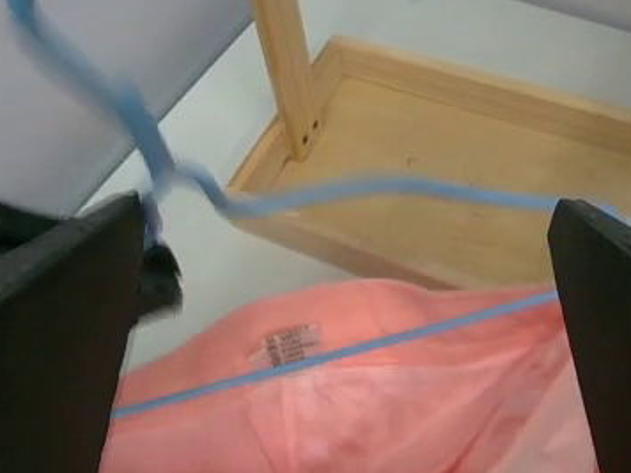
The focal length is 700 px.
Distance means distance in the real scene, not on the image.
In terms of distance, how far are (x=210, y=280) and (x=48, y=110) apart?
0.766ft

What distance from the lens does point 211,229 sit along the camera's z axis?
71.4cm

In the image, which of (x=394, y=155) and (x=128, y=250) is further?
(x=394, y=155)

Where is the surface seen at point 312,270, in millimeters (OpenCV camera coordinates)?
(-1, 27, 664)

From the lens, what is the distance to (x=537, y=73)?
74.3 cm

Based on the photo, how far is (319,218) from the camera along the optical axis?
2.278ft

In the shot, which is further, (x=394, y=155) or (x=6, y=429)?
(x=394, y=155)

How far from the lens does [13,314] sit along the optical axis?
0.105 metres

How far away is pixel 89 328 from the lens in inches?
5.12

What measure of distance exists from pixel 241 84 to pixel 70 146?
0.706ft

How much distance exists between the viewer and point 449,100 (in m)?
0.735

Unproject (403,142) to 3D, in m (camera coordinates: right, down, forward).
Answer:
(0.093, -0.103, 0.724)

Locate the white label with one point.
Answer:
(289, 341)

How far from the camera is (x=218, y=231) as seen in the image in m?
0.711

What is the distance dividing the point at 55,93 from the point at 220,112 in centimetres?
19.1

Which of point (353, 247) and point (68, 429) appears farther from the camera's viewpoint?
point (353, 247)

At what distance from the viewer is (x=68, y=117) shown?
71.8cm

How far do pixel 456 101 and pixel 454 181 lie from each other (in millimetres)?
99
